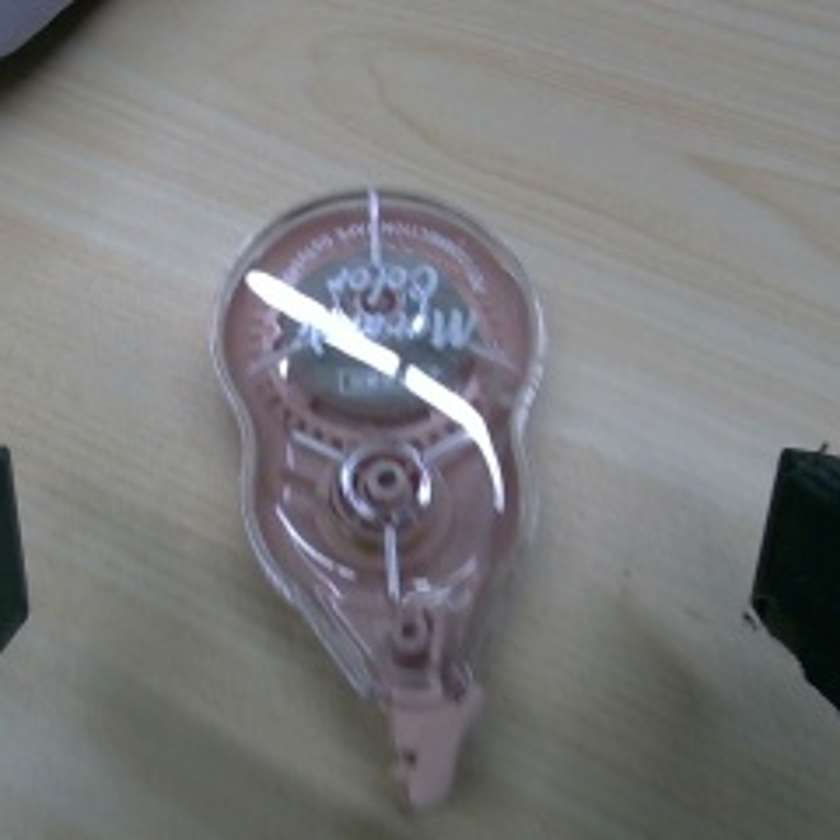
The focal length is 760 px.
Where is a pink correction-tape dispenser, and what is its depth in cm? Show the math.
Position in the image: (379, 323)
Endpoints: (243, 498), (530, 498)
Apparent span = 530 - 243 = 287 px
Real span ≈ 4.2 cm
Distance = focal length * real span / apparent span = 760 * 4.2 / 287 = 11.1 cm
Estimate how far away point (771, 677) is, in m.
0.109
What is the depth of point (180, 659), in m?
0.111
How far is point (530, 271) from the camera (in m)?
0.140
